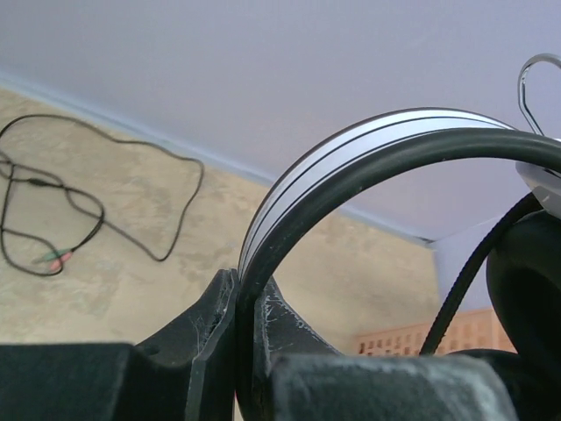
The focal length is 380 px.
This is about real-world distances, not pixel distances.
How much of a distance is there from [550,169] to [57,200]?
1.866 feet

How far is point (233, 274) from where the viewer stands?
0.431 feet

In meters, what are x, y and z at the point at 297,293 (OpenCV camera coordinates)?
(0.031, 0.150, 0.683)

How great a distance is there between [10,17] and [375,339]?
0.732 meters

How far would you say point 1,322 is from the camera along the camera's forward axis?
43.1 centimetres

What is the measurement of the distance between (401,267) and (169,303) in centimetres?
54.2

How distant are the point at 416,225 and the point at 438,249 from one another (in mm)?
115

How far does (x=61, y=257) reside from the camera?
1.610ft

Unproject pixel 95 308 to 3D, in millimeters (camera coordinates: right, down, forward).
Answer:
(-248, 131, 493)

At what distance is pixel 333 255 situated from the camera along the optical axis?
2.519 feet

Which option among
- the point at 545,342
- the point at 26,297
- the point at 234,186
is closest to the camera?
the point at 545,342

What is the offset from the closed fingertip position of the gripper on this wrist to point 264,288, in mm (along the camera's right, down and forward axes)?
(8, -4, -40)

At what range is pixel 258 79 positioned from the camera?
546mm

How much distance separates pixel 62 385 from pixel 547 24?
596 millimetres

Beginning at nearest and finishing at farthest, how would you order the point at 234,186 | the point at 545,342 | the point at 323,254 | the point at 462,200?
the point at 545,342 → the point at 234,186 → the point at 323,254 → the point at 462,200

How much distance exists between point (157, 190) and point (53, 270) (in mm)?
197

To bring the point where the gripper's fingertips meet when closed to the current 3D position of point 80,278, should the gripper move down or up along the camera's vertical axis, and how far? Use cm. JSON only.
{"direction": "down", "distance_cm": 6.5}

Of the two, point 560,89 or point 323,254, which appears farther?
point 323,254

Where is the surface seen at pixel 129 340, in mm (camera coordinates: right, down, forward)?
(-205, 176, 500)

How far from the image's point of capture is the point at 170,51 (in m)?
0.509

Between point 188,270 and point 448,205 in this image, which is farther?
point 448,205

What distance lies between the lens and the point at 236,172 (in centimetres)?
71.7

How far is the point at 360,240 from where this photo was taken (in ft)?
2.722

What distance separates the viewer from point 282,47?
50.0 centimetres

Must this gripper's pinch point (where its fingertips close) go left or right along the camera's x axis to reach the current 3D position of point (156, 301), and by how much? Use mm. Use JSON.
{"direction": "left", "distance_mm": 168}

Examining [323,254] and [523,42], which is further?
[323,254]

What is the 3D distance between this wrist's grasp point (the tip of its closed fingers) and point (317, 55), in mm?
436
